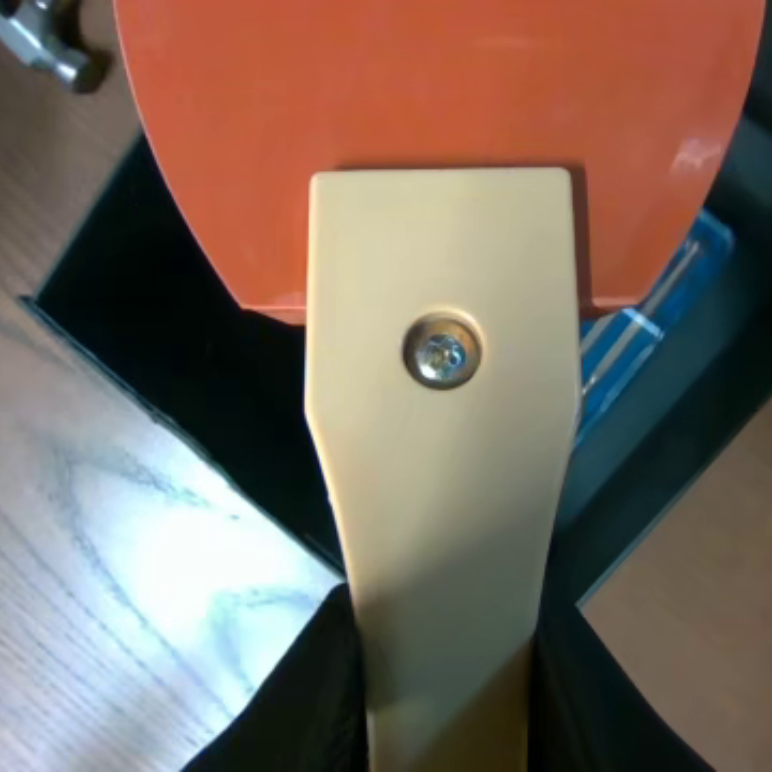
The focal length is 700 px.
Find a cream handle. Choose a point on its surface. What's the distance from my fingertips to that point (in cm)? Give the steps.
Where the fingertips would meet: pixel (438, 638), depth ≈ 9.5 cm
Cream handle: pixel (442, 243), depth ≈ 7.7 cm
Forward = object depth - fingertip depth = 7.7 - 9.5 = -1.8 cm
Right of the fingertips ≈ 0.1 cm
Down from the fingertips ≈ -5.0 cm
Distance = √(forward² + right² + down²) = √((-1.8)² + 0.1² + (-5.0)²) = 5.3 cm
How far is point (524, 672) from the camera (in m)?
0.079
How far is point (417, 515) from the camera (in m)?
0.077
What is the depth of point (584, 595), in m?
0.209
